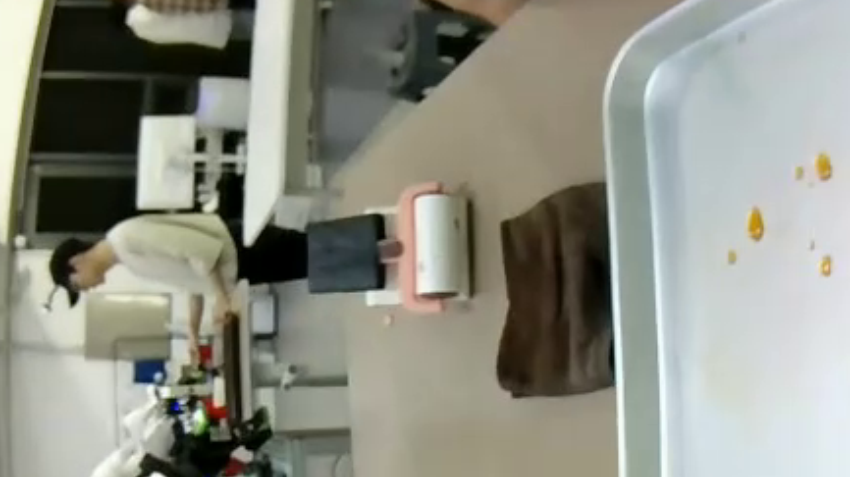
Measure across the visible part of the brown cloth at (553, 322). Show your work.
True size ~ 16.3 cm
Edge pixels: (549, 196), (556, 394)
Size in pixels = sqrt((556 - 549)**2 + (394 - 196)**2) = 198 px
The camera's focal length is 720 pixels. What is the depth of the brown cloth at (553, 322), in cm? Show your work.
Distance from the camera = focal length * true size / size in pixels = 720 * 16.3 / 198 = 59.3 cm
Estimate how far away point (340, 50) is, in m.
4.014
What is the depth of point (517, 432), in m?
0.669
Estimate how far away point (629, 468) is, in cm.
47.2
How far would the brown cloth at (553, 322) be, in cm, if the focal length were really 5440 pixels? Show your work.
Distance from the camera = focal length * true size / size in pixels = 5440 * 16.3 / 198 = 447.8 cm
